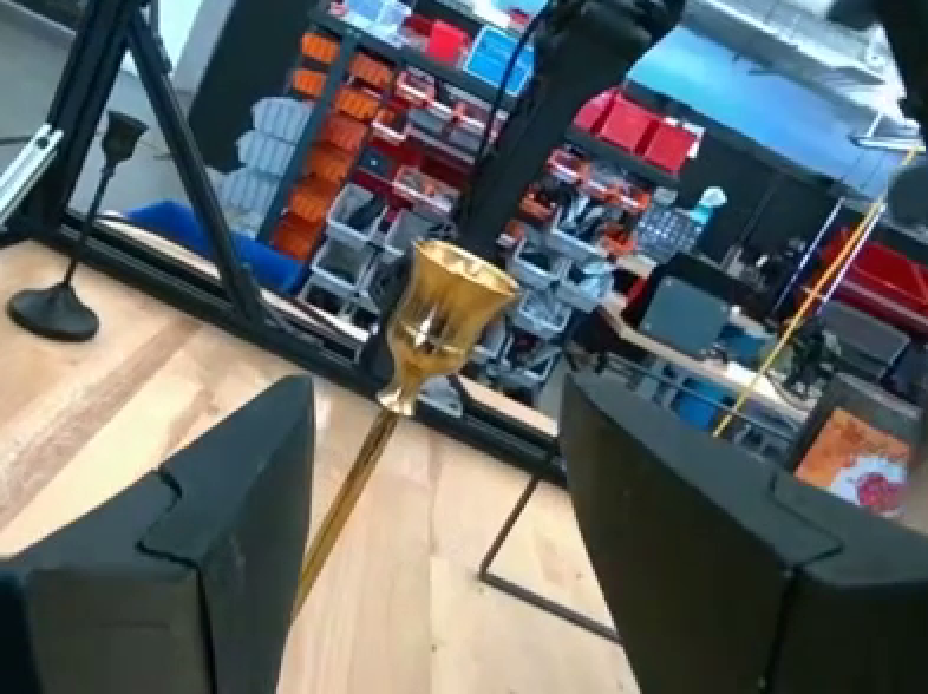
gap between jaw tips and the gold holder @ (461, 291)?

The gap is 9.3 centimetres.

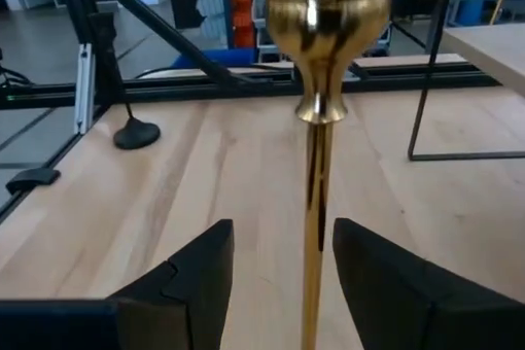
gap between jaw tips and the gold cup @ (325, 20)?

The gap is 6.6 centimetres.

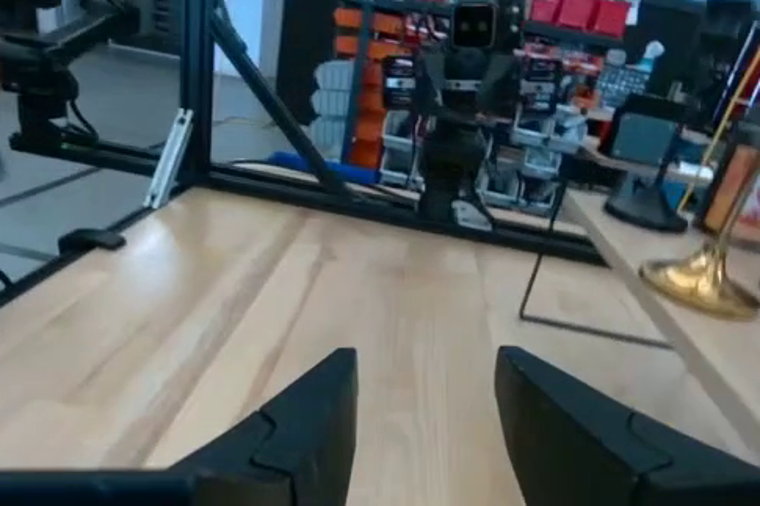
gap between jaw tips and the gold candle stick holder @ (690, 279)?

The gap is 25.3 centimetres.

